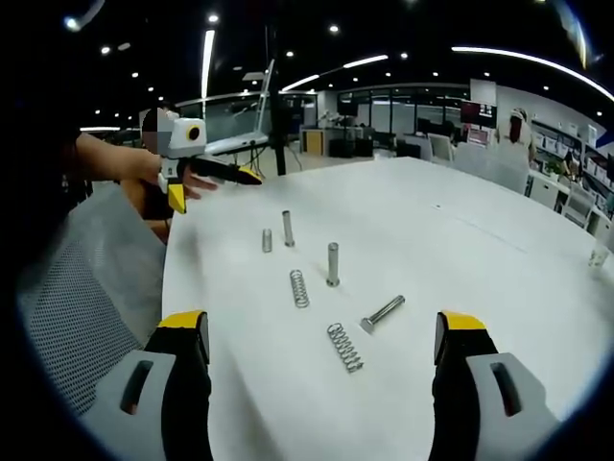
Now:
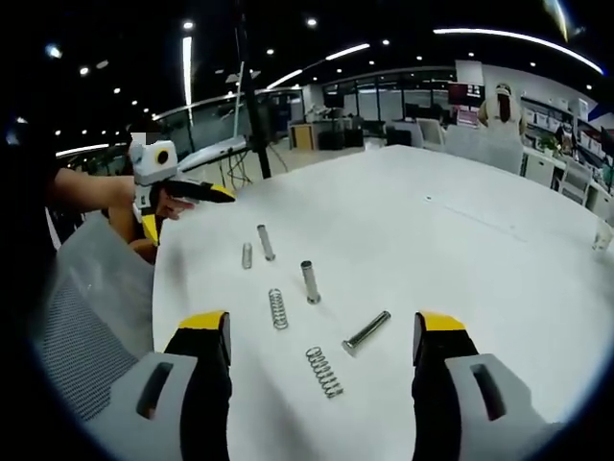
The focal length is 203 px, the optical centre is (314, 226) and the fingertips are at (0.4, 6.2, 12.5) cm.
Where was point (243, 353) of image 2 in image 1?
[264, 329]
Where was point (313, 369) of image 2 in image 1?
[334, 344]
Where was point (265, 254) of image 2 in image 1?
[285, 239]
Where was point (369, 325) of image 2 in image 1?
[386, 306]
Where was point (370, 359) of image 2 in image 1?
[388, 337]
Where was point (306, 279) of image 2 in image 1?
[330, 261]
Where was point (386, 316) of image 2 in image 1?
[401, 300]
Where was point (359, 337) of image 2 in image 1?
[377, 316]
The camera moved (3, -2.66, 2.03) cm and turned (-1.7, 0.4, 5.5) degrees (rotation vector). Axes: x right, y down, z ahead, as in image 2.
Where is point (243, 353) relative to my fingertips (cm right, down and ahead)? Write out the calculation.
In image 1: (264, 329)
Lens distortion: too large to triangulate
Depth by eye: about 17.4 cm
Right of the camera: about -7.5 cm
Down from the camera: about 13.4 cm
Offset = (right, down, depth) - fingertips = (-7.5, 13.4, 17.4) - (0.4, 6.2, 12.5) = (-7.9, 7.2, 4.9) cm
Between the fingers? no
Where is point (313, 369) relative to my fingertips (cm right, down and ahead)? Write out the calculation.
In image 1: (334, 344)
Lens distortion: too large to triangulate
Depth by eye: about 15.7 cm
Right of the camera: about -0.1 cm
Down from the camera: about 13.4 cm
Offset = (right, down, depth) - fingertips = (-0.1, 13.4, 15.7) - (0.4, 6.2, 12.5) = (-0.5, 7.2, 3.2) cm
Between the fingers? no
